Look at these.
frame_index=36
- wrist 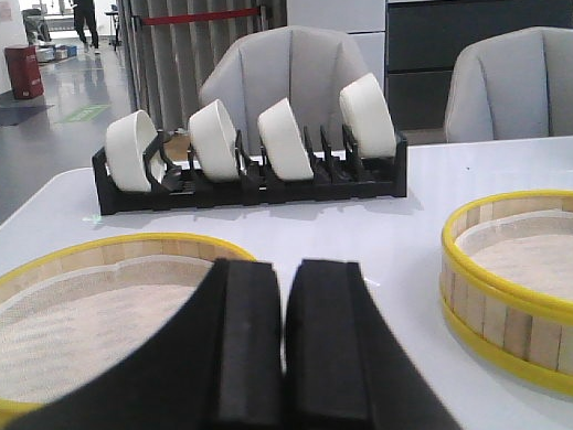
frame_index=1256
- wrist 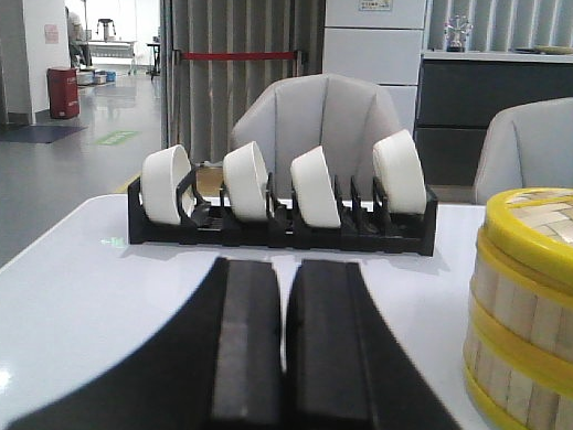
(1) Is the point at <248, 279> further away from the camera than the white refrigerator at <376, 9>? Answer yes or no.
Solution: no
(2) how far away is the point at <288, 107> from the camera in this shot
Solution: 60.9 inches
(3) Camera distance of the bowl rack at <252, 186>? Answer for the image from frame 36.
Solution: 27.9 inches
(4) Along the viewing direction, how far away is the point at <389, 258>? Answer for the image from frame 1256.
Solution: 27.8 inches
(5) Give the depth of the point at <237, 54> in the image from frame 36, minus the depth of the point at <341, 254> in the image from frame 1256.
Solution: 31.6 inches
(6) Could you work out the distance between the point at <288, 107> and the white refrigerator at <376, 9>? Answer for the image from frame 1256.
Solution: 70.8 inches
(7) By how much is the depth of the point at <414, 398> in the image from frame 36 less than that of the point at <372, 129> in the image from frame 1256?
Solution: 54.7 inches
